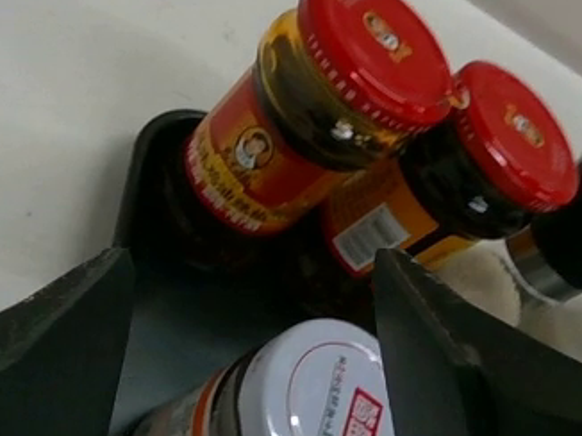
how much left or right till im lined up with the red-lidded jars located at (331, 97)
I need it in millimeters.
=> From here, 24 mm right.
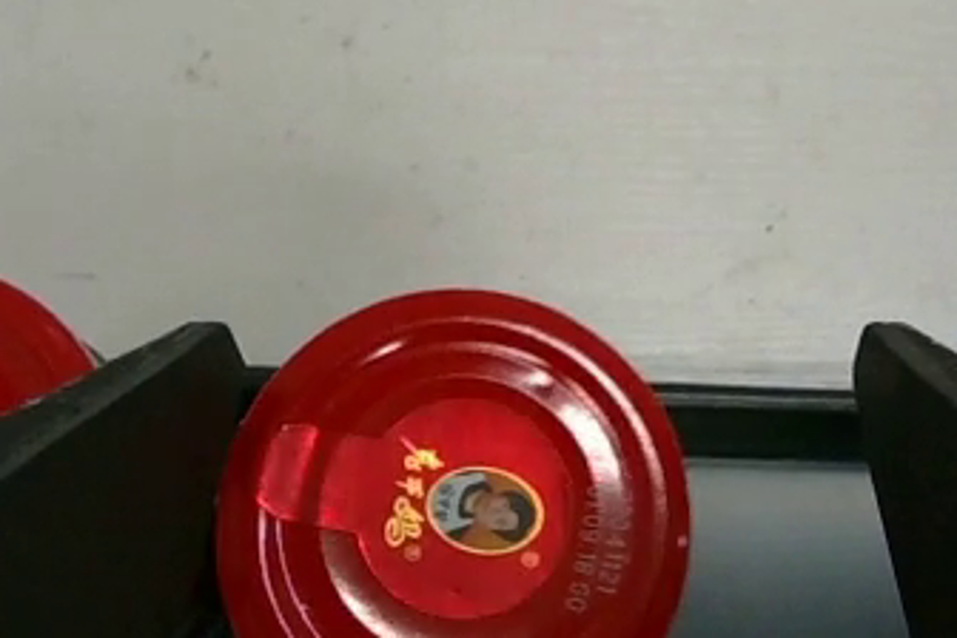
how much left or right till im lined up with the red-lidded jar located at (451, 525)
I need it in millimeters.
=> From here, 13 mm left.
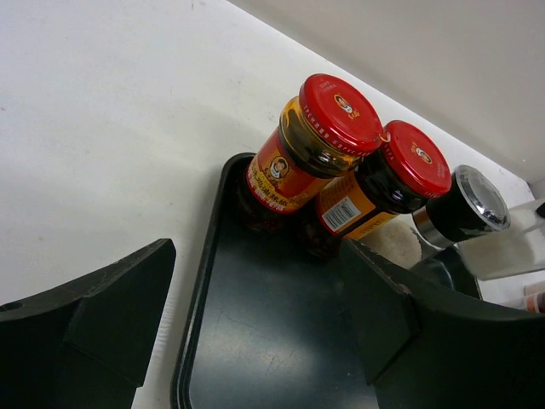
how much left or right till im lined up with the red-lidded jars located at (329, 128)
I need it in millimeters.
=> From here, 43 mm right.
